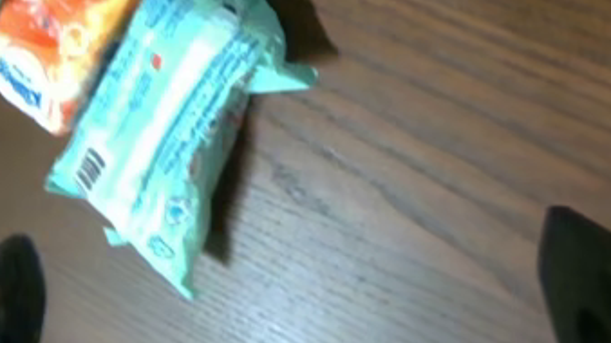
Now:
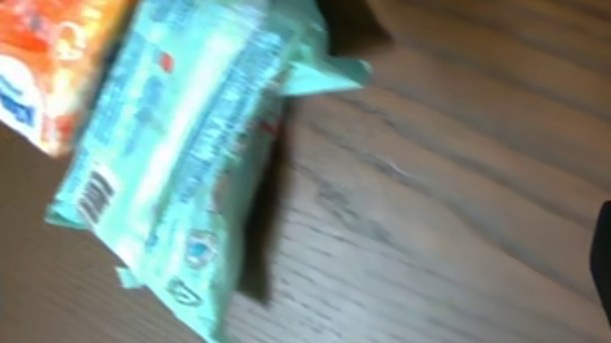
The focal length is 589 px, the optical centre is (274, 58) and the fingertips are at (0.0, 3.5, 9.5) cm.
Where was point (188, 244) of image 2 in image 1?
[167, 207]
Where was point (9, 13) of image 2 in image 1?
[25, 13]
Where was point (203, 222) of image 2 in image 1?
[180, 190]
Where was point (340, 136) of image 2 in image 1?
[292, 127]
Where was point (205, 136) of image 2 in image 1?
[184, 122]
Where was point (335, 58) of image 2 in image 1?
[291, 64]
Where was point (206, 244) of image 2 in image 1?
[181, 208]
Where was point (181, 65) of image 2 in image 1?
[167, 65]
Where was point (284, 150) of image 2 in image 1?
[247, 137]
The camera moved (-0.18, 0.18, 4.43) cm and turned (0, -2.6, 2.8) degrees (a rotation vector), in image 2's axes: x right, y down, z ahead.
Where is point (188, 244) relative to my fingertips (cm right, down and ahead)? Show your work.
In image 1: (167, 207)
Lens distortion: small
With the camera's turn undone = (167, 207) rotated by (0, 2.6, -2.8) degrees = (202, 210)
Disparity in y = 210 - 244 = -34 px
Pixels from centre = 210 - 58 = 152 px
Depth = (focal length · move down - pixels from centre · move ahead) / disparity = (589 · 0.18 - 152 · 4.43) / (-34) = (106.02 - 673.36) / (-34) = -567.34 / (-34) = 16.7 cm
Right of the camera = (x - centre x) · depth / focal length = (188 - 274) · 16.7 / 589 = -2.4 cm
Down from the camera = (y - centre y) · depth / focal length = (244 - 58) · 16.7 / 589 = 5.3 cm
From the fingertips = (right, down, depth) - fingertips = (-2.4, 5.3, 16.7) - (0.0, 3.5, 9.5) = (-2.4, 1.8, 7.2) cm
Would the fingertips close on that exact spot? no
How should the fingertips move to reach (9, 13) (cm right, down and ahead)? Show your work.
In image 1: (25, 13)
Lens distortion: small
With the camera's turn undone = (25, 13) rotated by (0, 2.6, -2.8) degrees = (54, 25)
Disparity in x = 54 - 9 = 45 px
Pixels from centre = 54 - 274 = -220 px
Depth = (focal length · move right - pixels from centre · move ahead) / disparity = (589 · (-0.18) - (-220) · 4.43) / 45 = (-106.02 - (-974.6)) / 45 = 868.58 / 45 = 19.3 cm
Right of the camera = (x - centre x) · depth / focal length = (9 - 274) · 19.3 / 589 = -8.7 cm
Down from the camera = (y - centre y) · depth / focal length = (13 - 58) · 19.3 / 589 = -1.5 cm
From the fingertips = (right, down, depth) - fingertips = (-8.7, -1.5, 19.3) - (0.0, 3.5, 9.5) = (-8.7, -5.0, 9.8) cm
Would the fingertips close on that exact spot? no
